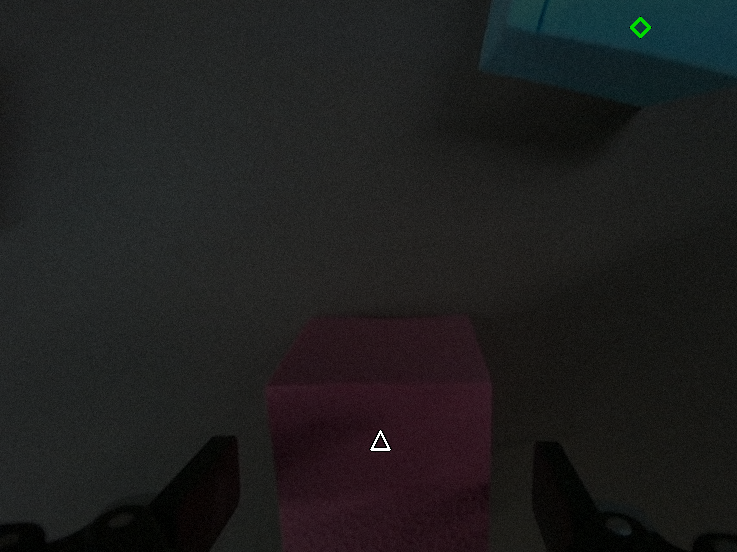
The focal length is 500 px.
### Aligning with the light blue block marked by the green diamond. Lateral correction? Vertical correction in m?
Right 0.059 m; up 0.121 m.

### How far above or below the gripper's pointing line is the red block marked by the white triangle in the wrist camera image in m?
Up 0.021 m.

